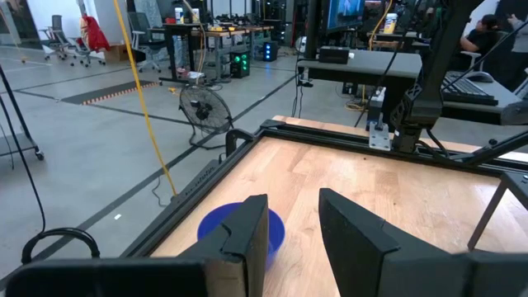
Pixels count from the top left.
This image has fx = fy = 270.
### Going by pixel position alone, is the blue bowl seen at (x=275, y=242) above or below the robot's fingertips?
below

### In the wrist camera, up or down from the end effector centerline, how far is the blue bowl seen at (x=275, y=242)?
down 19.6 cm

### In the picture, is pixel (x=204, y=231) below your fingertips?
yes

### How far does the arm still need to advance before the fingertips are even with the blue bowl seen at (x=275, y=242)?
21.7 cm

